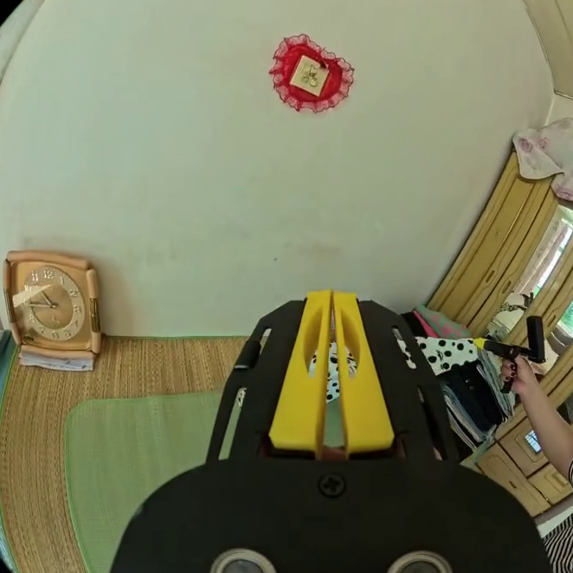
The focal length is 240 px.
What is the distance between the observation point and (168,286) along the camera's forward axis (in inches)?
34.31

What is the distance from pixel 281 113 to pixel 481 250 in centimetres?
151.0

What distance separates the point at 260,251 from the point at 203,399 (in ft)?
1.922

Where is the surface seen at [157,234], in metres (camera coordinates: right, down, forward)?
(-0.436, -0.175, 0.760)

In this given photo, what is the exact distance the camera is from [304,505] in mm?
40

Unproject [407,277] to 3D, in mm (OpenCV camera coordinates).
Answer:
(747, -65, 1394)

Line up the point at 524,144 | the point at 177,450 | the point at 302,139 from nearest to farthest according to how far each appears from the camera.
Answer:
the point at 177,450, the point at 302,139, the point at 524,144

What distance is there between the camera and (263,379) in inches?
3.11

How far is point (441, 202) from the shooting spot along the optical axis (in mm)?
1155

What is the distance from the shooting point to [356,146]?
0.837 meters

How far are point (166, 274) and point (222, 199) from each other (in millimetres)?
331

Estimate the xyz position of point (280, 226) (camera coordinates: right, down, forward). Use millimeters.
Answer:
(-29, -227, 916)

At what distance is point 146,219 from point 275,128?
504mm

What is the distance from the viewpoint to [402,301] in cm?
152.9

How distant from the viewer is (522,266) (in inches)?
40.89

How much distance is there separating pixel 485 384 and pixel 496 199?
1252mm

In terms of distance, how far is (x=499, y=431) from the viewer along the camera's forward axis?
39.45 inches

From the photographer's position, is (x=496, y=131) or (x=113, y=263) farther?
(x=496, y=131)

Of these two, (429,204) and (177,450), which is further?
(429,204)

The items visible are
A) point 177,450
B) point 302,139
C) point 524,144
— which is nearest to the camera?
point 177,450

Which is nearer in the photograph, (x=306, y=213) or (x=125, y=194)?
(x=125, y=194)

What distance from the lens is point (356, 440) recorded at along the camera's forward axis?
57 mm
